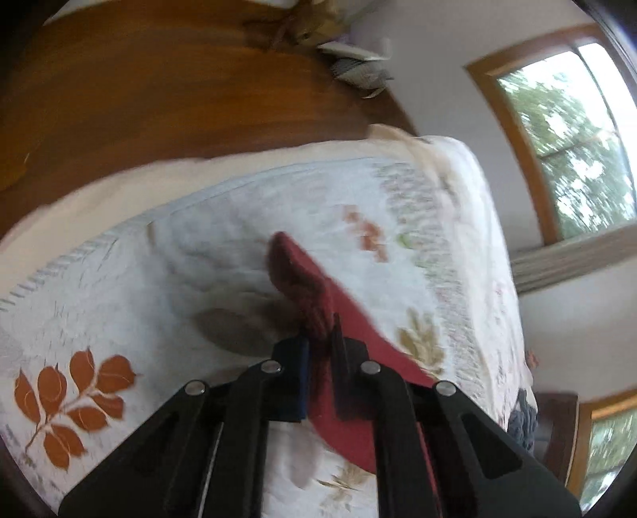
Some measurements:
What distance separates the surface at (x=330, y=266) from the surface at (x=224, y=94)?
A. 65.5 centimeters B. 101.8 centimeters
B
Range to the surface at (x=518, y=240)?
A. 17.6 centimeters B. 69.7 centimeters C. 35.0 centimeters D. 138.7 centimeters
D
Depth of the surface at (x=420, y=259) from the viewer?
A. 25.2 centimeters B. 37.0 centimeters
B
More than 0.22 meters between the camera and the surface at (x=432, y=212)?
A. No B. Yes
B
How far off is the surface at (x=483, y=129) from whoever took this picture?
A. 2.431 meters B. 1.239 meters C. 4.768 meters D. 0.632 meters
B
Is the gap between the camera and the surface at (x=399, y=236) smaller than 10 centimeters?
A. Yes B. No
B
